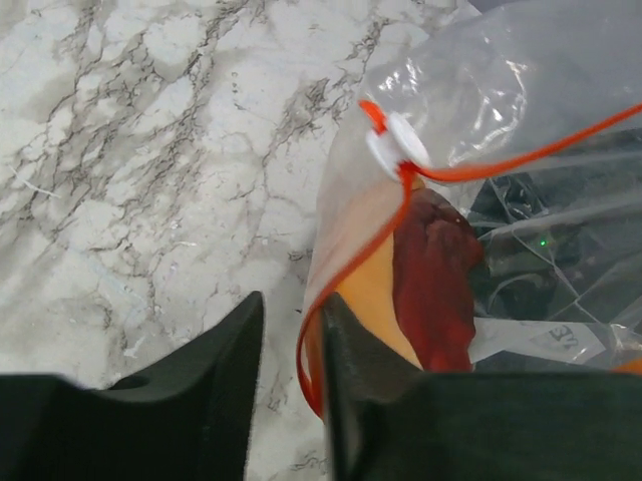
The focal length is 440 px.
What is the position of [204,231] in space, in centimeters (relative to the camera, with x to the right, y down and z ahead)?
(-9.4, -0.7, 34.7)

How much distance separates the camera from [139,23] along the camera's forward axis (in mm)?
388

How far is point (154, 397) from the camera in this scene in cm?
6.1

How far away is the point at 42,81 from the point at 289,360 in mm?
293

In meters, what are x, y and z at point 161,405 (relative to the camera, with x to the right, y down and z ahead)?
(-0.019, 0.020, 0.052)

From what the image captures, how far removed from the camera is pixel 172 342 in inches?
12.21

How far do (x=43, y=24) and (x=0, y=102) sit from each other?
0.272 ft

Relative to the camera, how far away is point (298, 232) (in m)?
0.382

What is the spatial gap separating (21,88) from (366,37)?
0.352m

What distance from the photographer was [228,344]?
94 millimetres

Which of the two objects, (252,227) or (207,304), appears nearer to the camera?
(207,304)

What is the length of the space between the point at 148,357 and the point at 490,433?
0.308 metres

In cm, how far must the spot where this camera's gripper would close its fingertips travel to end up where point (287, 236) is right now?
22.9

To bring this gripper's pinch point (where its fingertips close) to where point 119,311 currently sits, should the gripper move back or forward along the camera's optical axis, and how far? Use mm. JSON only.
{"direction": "forward", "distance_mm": 154}

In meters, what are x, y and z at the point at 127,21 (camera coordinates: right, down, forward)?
(-0.173, -0.196, 0.384)

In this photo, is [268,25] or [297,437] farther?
[268,25]

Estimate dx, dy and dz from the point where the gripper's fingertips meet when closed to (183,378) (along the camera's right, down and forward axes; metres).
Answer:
(-0.014, 0.004, -0.073)

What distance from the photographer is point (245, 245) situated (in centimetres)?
35.8

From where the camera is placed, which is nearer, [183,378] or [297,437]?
[183,378]

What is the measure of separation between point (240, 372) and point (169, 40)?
0.378 meters

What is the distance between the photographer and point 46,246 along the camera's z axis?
298 mm

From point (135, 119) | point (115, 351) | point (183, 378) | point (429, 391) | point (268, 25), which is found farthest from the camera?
point (268, 25)

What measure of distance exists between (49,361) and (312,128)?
29.3 centimetres

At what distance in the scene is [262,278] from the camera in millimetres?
355

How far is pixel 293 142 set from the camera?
0.412 meters

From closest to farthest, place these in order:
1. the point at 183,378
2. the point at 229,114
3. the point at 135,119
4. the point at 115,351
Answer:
1. the point at 183,378
2. the point at 115,351
3. the point at 135,119
4. the point at 229,114

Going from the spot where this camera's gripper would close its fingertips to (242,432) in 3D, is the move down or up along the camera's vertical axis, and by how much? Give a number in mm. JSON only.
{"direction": "down", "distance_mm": 28}
